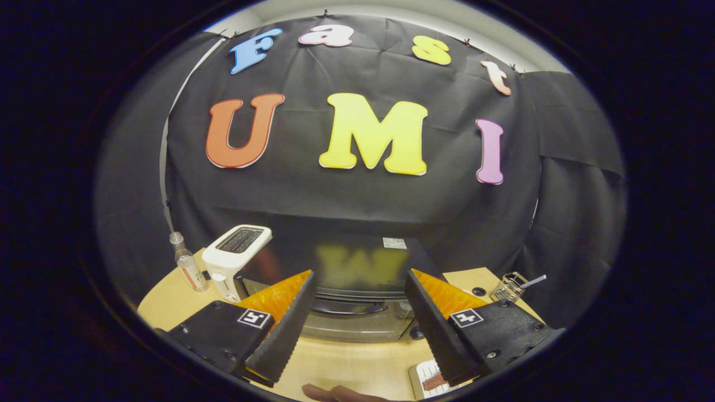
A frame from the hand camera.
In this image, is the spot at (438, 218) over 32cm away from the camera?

yep

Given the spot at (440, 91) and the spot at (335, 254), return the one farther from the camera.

the spot at (440, 91)

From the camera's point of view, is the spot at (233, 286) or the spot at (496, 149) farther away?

the spot at (496, 149)

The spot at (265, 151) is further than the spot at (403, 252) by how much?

around 16.6cm

